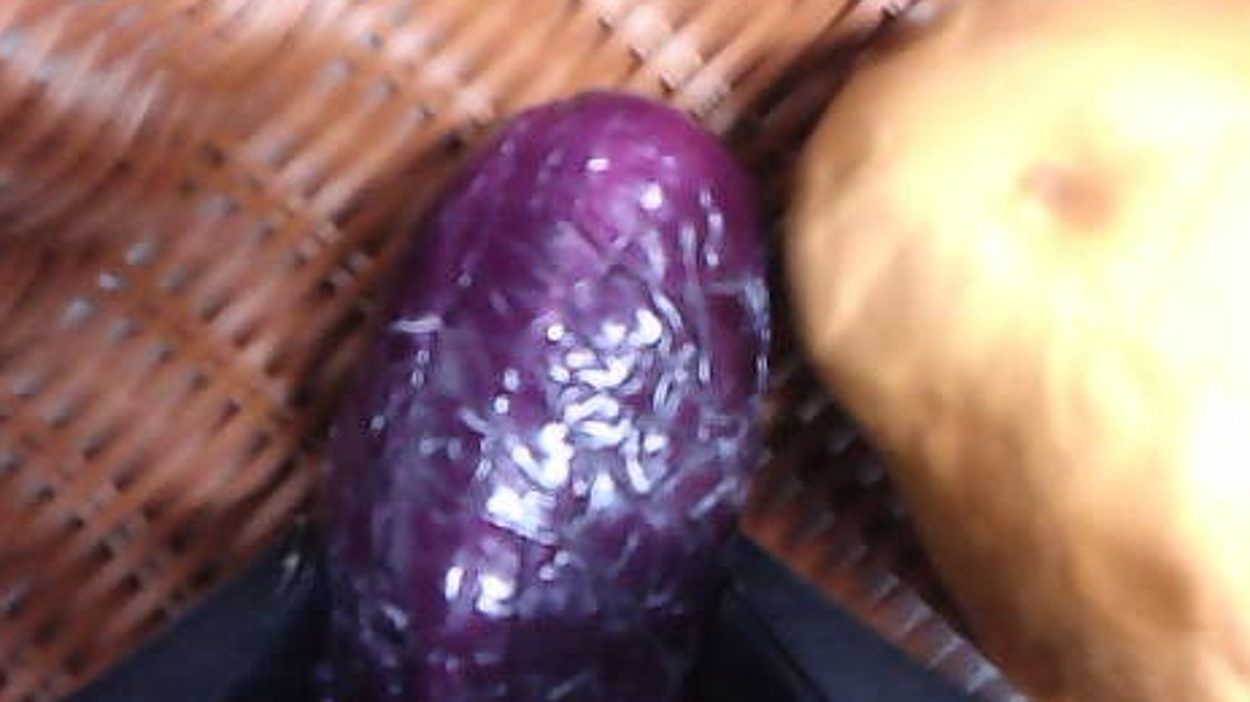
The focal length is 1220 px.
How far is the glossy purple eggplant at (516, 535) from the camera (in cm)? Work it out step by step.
Actual span ~ 3.4 cm
Edge pixels: (321, 501), (715, 570)
Span in pixels = sqrt((715 - 321)**2 + (570 - 501)**2) = 400 px
Depth = focal length * actual span / span in pixels = 1220 * 3.4 / 400 = 10.4 cm
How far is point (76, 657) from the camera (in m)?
0.14
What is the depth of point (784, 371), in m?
0.15
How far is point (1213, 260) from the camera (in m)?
0.09
